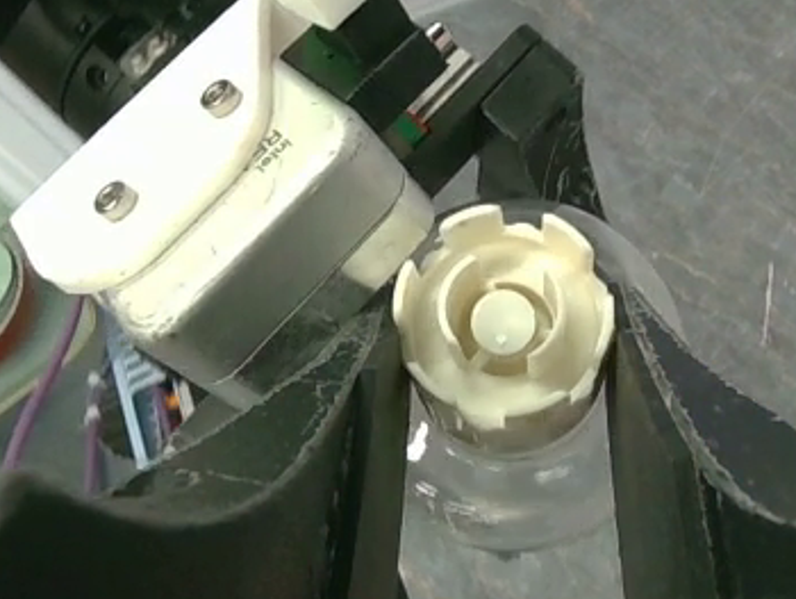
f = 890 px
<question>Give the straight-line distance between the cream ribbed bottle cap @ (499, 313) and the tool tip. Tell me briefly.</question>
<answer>Right now, the cream ribbed bottle cap @ (499, 313) is 22 mm from the gripper tips.</answer>
